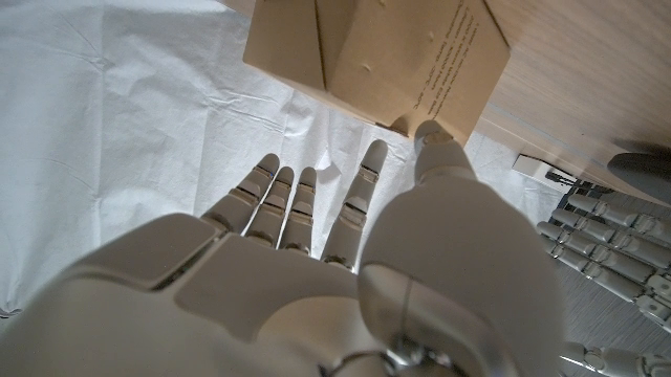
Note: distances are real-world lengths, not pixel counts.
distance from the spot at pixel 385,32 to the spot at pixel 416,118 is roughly 5 centimeters
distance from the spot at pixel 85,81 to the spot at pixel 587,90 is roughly 81 centimeters
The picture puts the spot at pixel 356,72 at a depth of 11 centimeters.
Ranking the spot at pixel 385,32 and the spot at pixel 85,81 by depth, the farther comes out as the spot at pixel 85,81.
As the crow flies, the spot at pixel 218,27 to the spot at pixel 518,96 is 56 centimeters.
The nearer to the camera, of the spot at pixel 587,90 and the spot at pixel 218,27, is the spot at pixel 587,90.
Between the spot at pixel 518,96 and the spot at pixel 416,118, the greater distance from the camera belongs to the spot at pixel 518,96.
